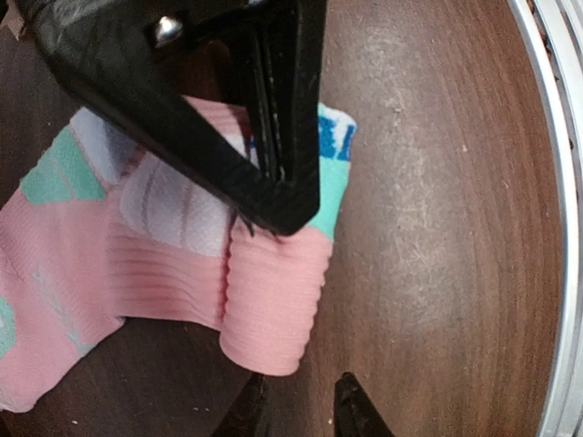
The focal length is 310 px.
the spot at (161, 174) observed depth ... 96 mm
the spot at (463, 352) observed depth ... 122 mm
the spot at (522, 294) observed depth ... 120 mm
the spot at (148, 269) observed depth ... 106 mm
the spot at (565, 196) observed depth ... 116 mm
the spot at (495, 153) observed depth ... 115 mm
